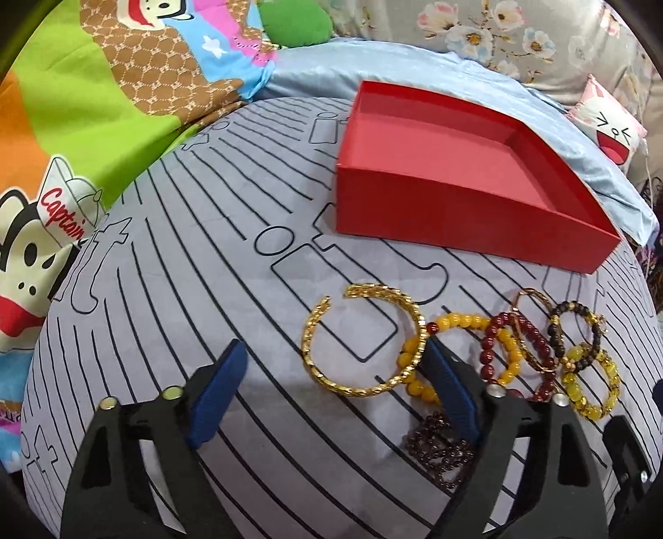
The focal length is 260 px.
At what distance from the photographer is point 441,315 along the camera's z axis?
129 mm

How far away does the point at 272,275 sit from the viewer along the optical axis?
143mm

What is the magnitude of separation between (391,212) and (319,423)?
4.49 inches

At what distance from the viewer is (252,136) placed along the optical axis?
0.823ft

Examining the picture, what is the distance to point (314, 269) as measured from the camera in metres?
0.15

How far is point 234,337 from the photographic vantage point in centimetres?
12.0

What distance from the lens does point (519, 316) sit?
0.400 ft

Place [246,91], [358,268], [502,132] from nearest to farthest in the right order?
[358,268], [502,132], [246,91]

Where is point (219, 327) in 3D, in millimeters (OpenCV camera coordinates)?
(-59, 31, 123)

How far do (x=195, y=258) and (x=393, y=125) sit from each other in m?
0.27

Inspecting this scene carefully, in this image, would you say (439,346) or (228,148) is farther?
(228,148)

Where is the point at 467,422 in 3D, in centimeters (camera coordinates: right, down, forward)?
(4.2, 4.7, 6.0)

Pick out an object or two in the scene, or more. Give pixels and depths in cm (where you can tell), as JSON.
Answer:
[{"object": "open twisted gold bangle", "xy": [364, 339]}, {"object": "empty red cardboard box", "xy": [456, 216], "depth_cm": 13.0}, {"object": "quilt", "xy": [71, 95]}]

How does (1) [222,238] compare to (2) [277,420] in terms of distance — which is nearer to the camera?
(2) [277,420]

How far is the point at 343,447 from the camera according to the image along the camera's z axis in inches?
3.61

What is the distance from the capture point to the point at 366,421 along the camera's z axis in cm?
9.9

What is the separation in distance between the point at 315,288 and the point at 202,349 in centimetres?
6.9

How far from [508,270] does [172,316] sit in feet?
0.71
